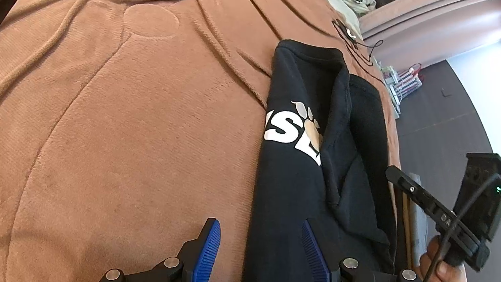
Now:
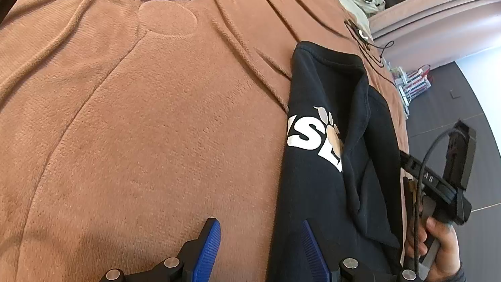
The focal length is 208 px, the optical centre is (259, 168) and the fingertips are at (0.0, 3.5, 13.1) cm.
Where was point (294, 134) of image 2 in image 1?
[271, 128]
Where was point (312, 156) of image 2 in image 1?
[289, 149]
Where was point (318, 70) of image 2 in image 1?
[299, 66]
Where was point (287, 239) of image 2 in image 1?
[263, 232]
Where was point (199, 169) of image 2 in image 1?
[176, 163]
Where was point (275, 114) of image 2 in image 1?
[253, 110]
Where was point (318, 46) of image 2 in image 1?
[299, 43]
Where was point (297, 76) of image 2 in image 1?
[277, 73]
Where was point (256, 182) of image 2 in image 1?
[233, 175]
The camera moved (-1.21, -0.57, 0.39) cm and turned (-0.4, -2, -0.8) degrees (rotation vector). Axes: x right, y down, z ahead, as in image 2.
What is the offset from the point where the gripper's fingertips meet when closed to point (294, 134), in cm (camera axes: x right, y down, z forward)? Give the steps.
In image 1: (271, 128)
Lens distortion: too large to triangulate
Depth by eye: about 16.9 cm
Right of the camera = (x - centre x) * depth / focal length = (294 - 259) * 16.9 / 208 = 2.8 cm
Down from the camera = (y - centre y) * depth / focal length = (134 - 168) * 16.9 / 208 = -2.8 cm
Offset = (right, down, depth) - fingertips = (2.8, -2.8, 16.9) - (0.0, 3.5, 13.1) = (2.8, -6.3, 3.8) cm
Between the fingers? no
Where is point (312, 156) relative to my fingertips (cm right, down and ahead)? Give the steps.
In image 1: (289, 149)
Lens distortion: too large to triangulate
Depth by eye: about 16.4 cm
Right of the camera = (x - centre x) * depth / focal length = (312 - 259) * 16.4 / 208 = 4.2 cm
Down from the camera = (y - centre y) * depth / focal length = (156 - 168) * 16.4 / 208 = -0.9 cm
Offset = (right, down, depth) - fingertips = (4.2, -0.9, 16.4) - (0.0, 3.5, 13.1) = (4.2, -4.4, 3.3) cm
Between the fingers? no
